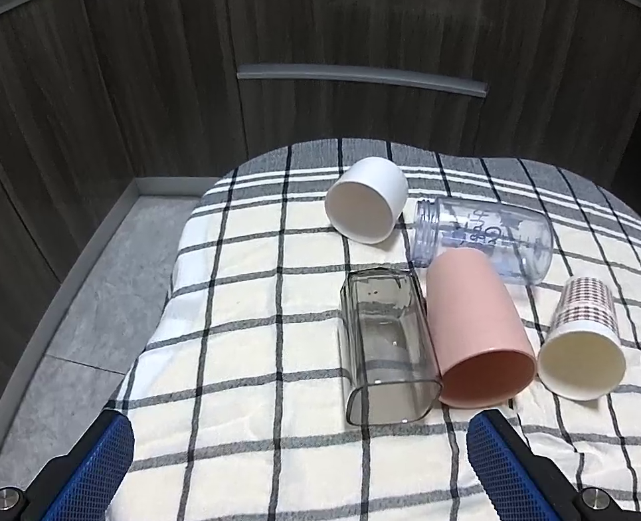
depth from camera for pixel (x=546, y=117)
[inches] approximately 33.8 in
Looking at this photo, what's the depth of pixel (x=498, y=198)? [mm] approximately 450 mm
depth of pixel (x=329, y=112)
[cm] approximately 96.8 cm
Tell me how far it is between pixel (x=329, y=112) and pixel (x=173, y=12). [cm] approximately 46.3 cm
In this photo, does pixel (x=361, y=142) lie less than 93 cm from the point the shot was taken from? yes
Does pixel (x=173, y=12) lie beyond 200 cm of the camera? no
